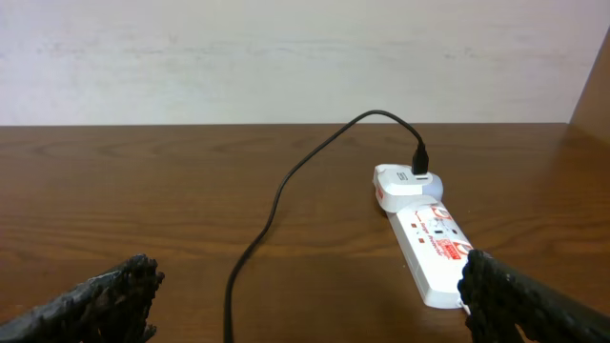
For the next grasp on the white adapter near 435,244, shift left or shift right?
right
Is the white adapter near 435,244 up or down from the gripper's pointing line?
down
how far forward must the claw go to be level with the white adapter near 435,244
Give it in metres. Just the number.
0.17
